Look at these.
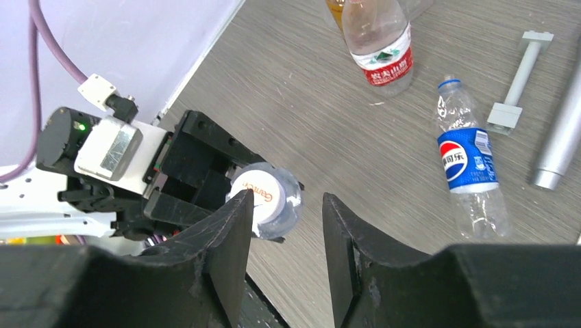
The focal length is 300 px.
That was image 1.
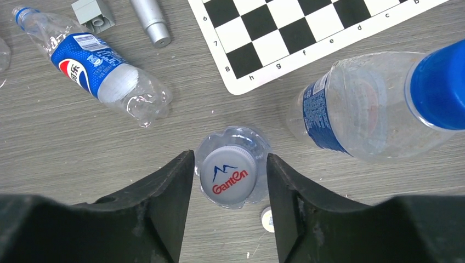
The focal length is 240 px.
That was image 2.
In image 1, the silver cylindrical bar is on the right.
